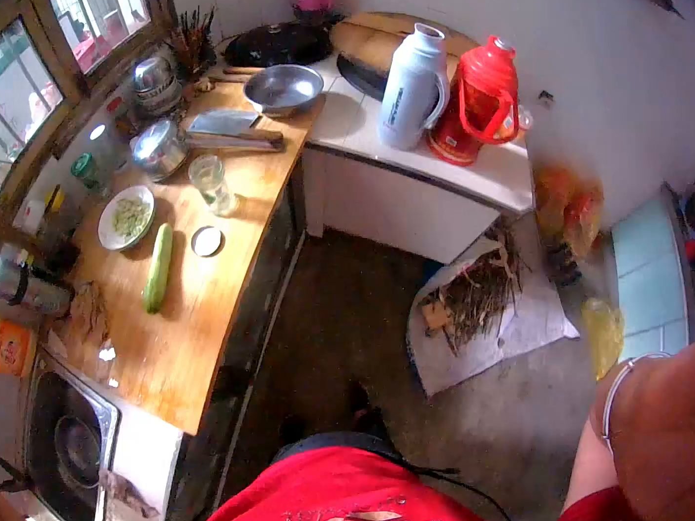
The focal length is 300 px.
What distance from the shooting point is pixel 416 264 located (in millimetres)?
1371

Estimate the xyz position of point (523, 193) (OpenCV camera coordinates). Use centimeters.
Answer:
(54.5, -21.5, 80.6)

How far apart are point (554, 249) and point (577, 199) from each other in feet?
1.25

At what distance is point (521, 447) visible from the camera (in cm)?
109.6

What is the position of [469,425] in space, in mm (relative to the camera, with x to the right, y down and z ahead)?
(582, 757, 1174)

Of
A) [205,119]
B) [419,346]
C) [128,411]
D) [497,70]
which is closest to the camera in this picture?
[128,411]

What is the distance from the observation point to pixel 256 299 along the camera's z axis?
3.222 ft

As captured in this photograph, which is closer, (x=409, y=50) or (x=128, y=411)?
(x=128, y=411)

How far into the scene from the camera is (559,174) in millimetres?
1421

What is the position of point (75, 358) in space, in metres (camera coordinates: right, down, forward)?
(-0.632, 0.212, 0.456)

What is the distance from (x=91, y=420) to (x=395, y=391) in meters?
1.15

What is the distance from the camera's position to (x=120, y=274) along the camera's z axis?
0.55 m

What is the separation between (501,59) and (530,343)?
4.498ft

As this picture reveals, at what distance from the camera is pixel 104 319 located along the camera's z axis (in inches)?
19.96

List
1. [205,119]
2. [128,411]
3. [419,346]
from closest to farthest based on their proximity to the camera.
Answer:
[128,411]
[205,119]
[419,346]

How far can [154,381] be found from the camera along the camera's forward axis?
477mm

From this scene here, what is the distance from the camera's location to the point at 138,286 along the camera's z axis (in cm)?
54.7

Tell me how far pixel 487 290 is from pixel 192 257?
1.30 m

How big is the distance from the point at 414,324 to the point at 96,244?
1227 millimetres

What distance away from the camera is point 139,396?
1.510 ft

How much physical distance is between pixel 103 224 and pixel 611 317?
2.48 metres

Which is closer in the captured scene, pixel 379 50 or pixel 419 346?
pixel 379 50

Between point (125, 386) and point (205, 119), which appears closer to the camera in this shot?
point (125, 386)
